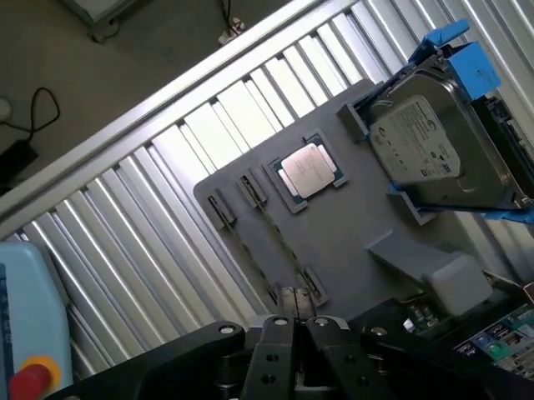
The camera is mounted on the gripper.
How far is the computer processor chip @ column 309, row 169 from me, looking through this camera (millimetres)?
309 mm
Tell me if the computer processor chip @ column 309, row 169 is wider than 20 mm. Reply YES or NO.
YES
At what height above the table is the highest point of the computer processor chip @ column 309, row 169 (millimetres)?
24 mm
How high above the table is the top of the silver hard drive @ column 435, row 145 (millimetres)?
156 mm
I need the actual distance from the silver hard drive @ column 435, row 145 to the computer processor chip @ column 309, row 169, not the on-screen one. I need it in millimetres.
116 mm
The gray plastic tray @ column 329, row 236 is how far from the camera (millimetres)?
325 mm
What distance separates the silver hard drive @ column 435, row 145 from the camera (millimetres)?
218 mm
